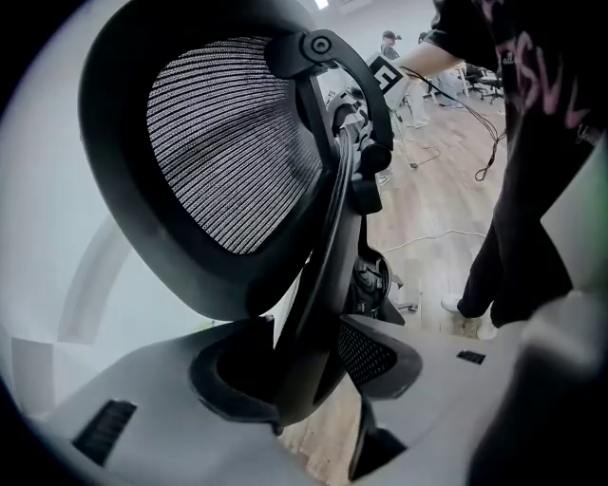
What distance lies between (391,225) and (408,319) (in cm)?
77.5

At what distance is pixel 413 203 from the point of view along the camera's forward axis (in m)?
1.105

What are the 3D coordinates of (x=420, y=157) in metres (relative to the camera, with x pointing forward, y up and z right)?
(1.304, 1.038, 1.395)

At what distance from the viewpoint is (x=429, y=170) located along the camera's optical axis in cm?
114.1

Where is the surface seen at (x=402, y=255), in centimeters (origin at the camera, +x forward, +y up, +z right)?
(97.0, -10.2, 74.1)

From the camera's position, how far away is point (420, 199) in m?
1.079

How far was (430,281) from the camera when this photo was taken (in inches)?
29.54

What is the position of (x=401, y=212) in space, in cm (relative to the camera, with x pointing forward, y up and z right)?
(115.1, 27.8, 87.7)

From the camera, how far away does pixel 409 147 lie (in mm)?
1490

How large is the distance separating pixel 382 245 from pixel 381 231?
0.499ft

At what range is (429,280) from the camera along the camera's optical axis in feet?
2.482

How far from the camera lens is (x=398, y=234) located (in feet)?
3.506

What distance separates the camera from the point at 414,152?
1.398 metres

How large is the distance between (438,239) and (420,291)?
416 mm

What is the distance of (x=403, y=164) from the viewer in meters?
1.423

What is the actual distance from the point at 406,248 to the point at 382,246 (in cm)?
19.4
